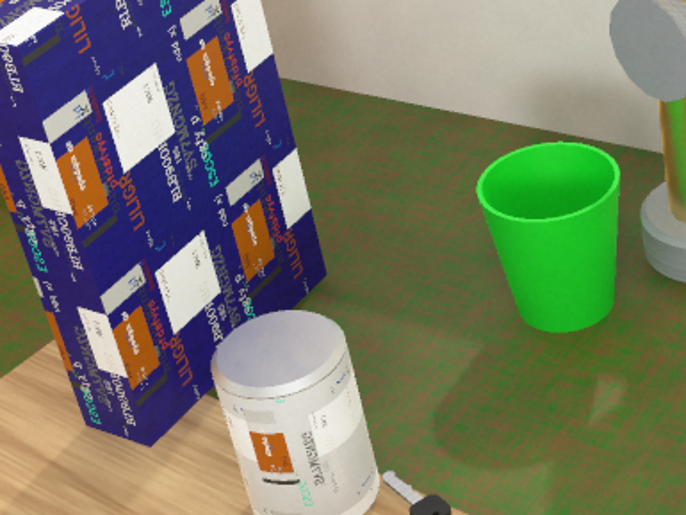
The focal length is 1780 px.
Camera distance of the box at (145, 154) in mm?
1031 millimetres
Give me the range from the camera to the cup at (563, 250). [mm]
1058 millimetres
What's the depth of the point at (68, 257) in this frame in mm?
1021 millimetres
How far back from the lens is the can at (296, 423) in mm?
945 millimetres
